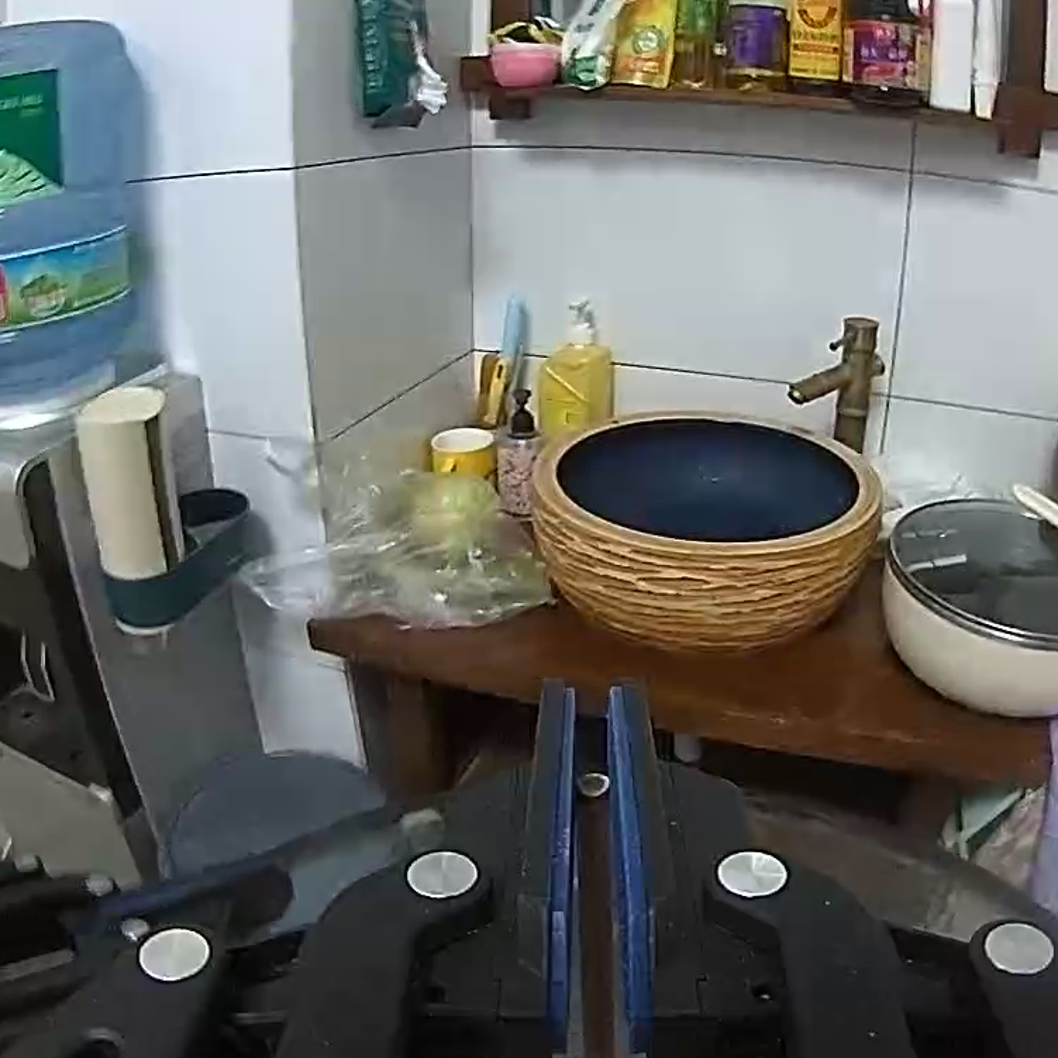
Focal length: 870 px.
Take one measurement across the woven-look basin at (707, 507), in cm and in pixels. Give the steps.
Actual size ≈ 34.9 cm
Edge pixels: (536, 532), (878, 532)
Apparent size = 878 − 536 = 342 px
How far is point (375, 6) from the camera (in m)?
0.812
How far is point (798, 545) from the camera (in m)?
0.792
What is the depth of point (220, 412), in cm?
93.4
